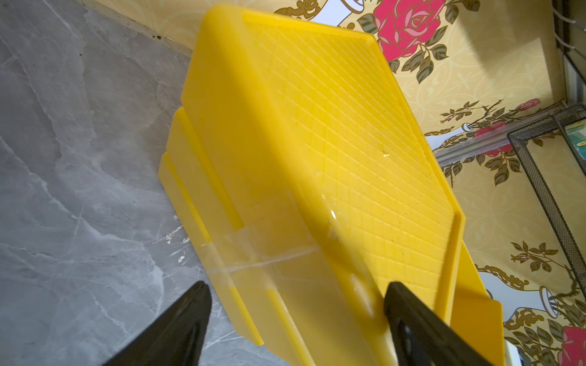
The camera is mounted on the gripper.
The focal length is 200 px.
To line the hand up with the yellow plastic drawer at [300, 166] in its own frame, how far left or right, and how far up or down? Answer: Right: 3 millimeters, then up: 52 millimeters.
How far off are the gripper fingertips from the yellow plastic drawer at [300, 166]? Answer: 55 millimeters.
